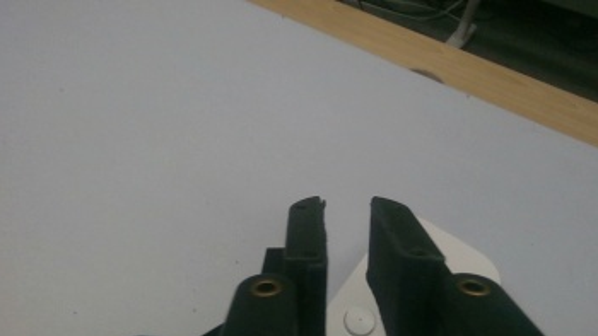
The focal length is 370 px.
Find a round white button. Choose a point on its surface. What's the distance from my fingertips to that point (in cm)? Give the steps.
Where the fingertips would meet: at (334, 226), depth ≈ 11.2 cm
Round white button: at (359, 319), depth ≈ 17.3 cm
Forward = object depth - fingertip depth = 17.3 - 11.2 = 6.1 cm
Right of the fingertips ≈ 1.7 cm
Down from the fingertips ≈ 4.8 cm
Straight-line distance = sqrt(forward^2 + right^2 + down^2) = sqrt(6.1^2 + 1.7^2 + 4.8^2) = 7.9 cm
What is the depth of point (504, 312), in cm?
6.2
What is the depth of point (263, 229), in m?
0.237
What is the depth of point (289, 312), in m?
0.064
